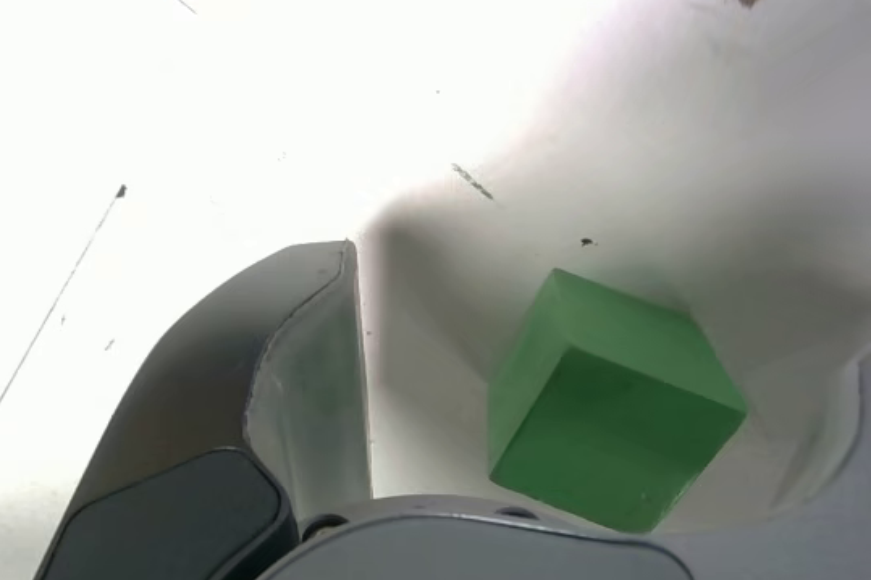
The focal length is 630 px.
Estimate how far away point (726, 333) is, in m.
0.159
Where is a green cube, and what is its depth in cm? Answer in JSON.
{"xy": [610, 399], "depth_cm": 13.0}
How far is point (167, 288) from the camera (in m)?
0.187
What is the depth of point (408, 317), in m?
0.175
